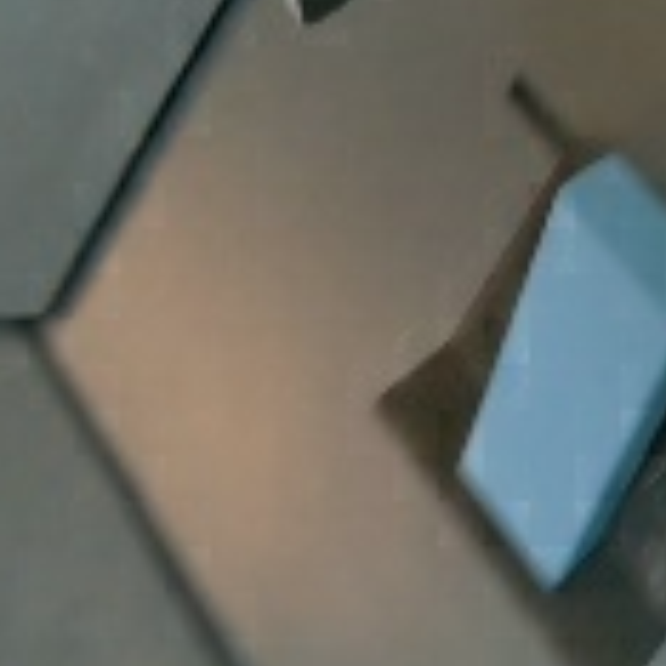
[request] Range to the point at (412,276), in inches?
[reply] Its depth is about 14.8 inches.
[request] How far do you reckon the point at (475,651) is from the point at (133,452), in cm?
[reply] Just about 18.3 centimeters.
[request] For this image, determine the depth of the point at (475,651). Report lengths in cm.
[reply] It's 35.0 centimeters away.
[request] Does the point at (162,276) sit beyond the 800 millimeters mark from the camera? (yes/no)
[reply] no
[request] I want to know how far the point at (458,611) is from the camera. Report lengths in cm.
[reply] It's about 35.4 centimeters away.
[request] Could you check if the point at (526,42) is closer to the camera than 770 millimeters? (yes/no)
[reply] yes
